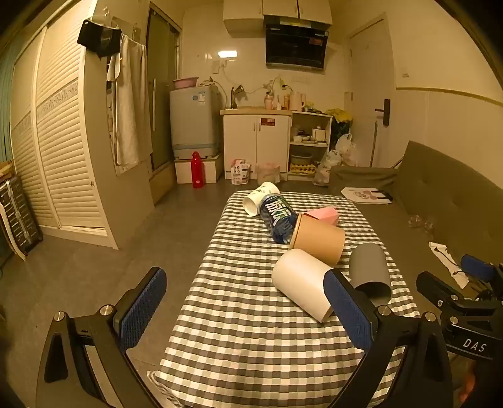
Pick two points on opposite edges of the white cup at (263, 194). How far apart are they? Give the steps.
Physical size ≈ 10.2 cm
Endpoints: (245, 211), (274, 184)
Size in pixels = √((274 - 245)² + (211 - 184)²) = 40 px
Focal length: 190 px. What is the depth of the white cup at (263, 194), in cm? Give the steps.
Distance = focal length × physical size / size in pixels = 190 × 10.2 / 40 = 48.4 cm
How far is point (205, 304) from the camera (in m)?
0.262
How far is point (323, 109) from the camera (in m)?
2.064
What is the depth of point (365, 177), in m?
1.157
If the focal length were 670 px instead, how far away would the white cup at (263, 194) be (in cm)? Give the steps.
Distance = focal length × physical size / size in pixels = 670 × 10.2 / 40 = 170.8 cm
